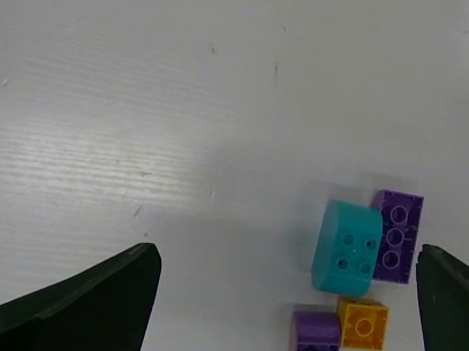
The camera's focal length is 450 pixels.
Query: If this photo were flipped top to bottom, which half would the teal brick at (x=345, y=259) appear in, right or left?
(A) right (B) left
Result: (A)
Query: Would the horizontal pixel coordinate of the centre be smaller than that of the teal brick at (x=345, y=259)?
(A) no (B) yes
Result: (B)
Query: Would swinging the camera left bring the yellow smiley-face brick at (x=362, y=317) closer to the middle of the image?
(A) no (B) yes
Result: (A)
